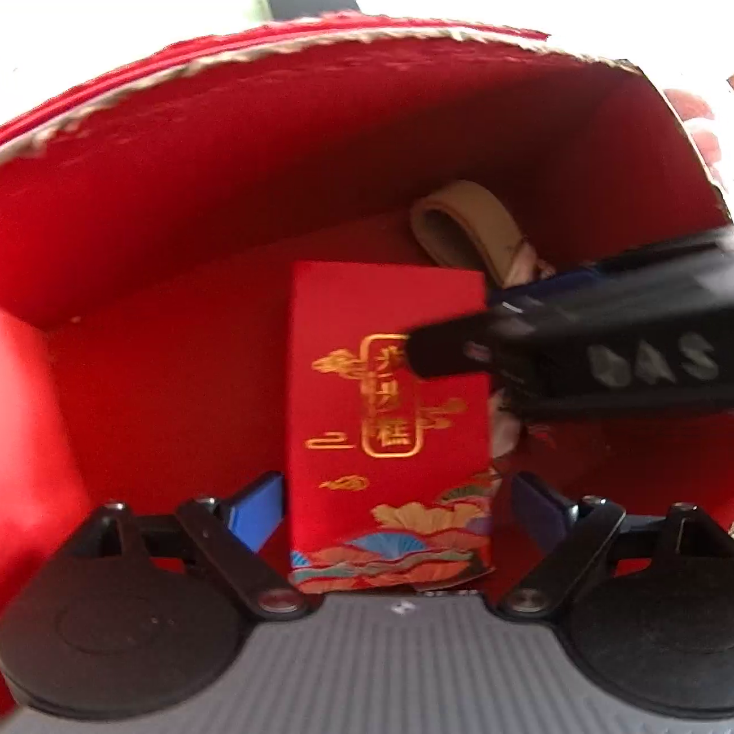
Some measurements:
the red envelope grasp width: 8 centimetres
est. distance the red envelope at (388, 406) to the red cardboard box at (167, 186): 11 centimetres
the red envelope camera depth: 15 centimetres
